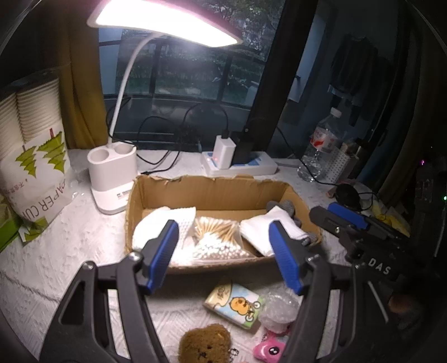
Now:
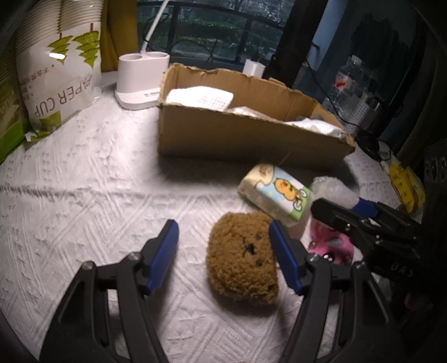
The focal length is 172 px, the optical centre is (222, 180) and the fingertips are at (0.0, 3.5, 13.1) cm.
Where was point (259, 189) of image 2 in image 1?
[217, 309]
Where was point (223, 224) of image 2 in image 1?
[185, 341]
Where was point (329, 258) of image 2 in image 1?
[274, 350]
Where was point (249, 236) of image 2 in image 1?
[202, 347]
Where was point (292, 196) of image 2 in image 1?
[245, 311]
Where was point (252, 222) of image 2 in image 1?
[205, 337]
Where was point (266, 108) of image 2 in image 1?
[234, 203]
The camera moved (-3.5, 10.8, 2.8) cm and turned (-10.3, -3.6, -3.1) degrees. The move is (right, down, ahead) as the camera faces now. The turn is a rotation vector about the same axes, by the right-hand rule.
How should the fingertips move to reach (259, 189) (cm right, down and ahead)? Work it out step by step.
Same point in image 1: (217, 309)
Lens distortion: too large to triangulate
Estimated depth ≈ 14.8 cm
Right of the camera = (x − centre x) × depth ÷ focal length = (259 − 222) × 14.8 ÷ 172 = 3.2 cm
Down from the camera = (y − centre y) × depth ÷ focal length = (189 − 180) × 14.8 ÷ 172 = 0.8 cm
Offset = (right, down, depth) − fingertips = (3.2, 0.8, 14.8) − (0.0, 3.5, 13.1) = (3.2, -2.7, 1.7) cm
Between the fingers? no
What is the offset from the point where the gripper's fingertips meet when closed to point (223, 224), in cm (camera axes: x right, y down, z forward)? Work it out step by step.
Same point in image 1: (185, 341)
Lens distortion: too large to triangulate
Estimated depth ≈ 11.6 cm
Right of the camera = (x − centre x) × depth ÷ focal length = (223 − 222) × 11.6 ÷ 172 = 0.1 cm
Down from the camera = (y − centre y) × depth ÷ focal length = (224 − 180) × 11.6 ÷ 172 = 3.0 cm
Offset = (right, down, depth) − fingertips = (0.1, 3.0, 11.6) − (0.0, 3.5, 13.1) = (0.1, -0.5, -1.5) cm
Between the fingers? yes
